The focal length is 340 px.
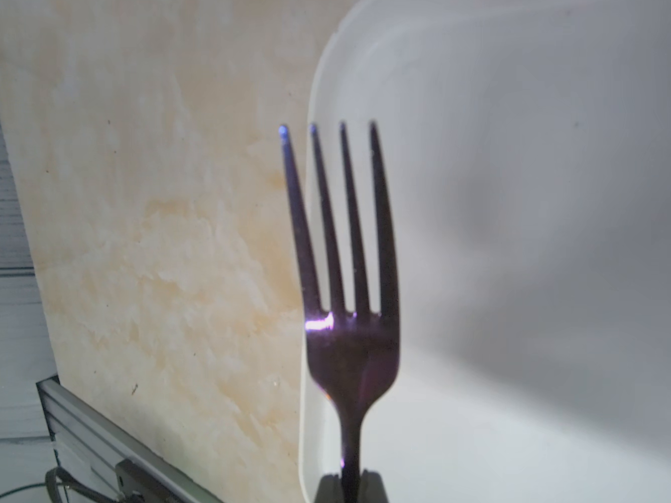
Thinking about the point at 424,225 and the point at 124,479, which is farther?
the point at 124,479

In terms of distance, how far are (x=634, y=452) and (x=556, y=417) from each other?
21mm

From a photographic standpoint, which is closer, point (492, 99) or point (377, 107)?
point (492, 99)

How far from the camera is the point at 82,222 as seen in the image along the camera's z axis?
0.945 feet

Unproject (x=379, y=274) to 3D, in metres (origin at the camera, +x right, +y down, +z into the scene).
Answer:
(0.011, 0.005, 0.080)

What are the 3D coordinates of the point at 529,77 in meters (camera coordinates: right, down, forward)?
(0.053, -0.044, 0.093)

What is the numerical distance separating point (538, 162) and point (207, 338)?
196 mm

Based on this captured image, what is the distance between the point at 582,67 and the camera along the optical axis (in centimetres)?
8.6

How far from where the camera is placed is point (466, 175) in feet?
0.35

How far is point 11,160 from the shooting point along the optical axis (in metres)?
0.35

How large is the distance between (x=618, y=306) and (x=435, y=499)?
99mm

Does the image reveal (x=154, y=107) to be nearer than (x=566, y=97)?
No

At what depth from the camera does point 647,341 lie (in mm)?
85

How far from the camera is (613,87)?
0.08m

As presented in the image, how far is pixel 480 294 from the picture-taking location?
0.11m

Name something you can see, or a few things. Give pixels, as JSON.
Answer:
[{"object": "dark purple metal fork", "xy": [348, 344]}]

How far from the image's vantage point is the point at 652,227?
0.08m

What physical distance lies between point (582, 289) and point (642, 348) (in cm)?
2.1
